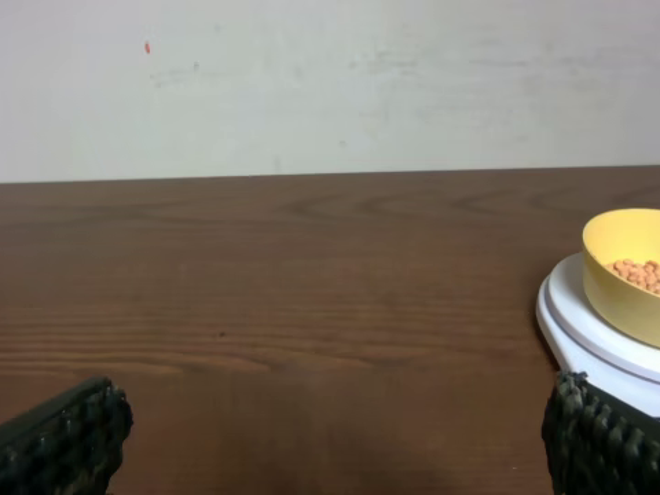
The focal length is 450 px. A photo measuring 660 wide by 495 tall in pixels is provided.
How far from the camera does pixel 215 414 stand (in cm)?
28.4

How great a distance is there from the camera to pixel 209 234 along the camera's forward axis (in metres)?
0.48

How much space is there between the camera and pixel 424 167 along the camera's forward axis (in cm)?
61.0

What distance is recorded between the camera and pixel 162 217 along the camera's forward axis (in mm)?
511

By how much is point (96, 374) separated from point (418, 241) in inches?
12.10

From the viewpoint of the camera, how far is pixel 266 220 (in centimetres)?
50.3

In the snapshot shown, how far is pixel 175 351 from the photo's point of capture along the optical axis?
0.33m

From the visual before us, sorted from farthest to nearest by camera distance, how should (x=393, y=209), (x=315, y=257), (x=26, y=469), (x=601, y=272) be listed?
(x=393, y=209), (x=315, y=257), (x=601, y=272), (x=26, y=469)

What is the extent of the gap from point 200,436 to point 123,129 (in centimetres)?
44.2

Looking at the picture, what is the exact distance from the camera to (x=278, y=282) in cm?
40.2

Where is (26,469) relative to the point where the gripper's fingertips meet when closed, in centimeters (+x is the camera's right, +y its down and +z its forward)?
(-4.6, -0.1, -2.9)

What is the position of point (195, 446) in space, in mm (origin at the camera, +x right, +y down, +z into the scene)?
(-79, 118, 265)

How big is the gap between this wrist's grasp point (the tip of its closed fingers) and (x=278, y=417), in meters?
0.20

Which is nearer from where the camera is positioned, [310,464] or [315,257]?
[310,464]

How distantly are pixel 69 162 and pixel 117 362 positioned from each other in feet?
1.26

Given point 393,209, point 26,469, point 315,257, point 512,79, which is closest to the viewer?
point 26,469

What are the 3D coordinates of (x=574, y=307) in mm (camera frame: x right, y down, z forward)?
(169, 42, 304)

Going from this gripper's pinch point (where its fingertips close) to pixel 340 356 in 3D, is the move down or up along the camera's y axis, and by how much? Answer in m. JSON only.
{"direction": "down", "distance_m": 0.045}

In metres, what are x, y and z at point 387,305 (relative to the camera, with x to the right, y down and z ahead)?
(0.047, 0.049, 0.371)

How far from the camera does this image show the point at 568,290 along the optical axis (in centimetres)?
31.7

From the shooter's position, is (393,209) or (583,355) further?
(393,209)

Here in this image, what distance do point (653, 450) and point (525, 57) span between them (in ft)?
1.88

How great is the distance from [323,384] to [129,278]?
0.22m

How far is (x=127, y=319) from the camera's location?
1.190ft

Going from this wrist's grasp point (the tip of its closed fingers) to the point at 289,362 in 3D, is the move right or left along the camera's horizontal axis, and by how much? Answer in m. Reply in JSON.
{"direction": "left", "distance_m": 0.030}

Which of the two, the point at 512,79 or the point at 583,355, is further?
the point at 512,79

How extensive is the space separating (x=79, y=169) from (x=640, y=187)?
2.410ft
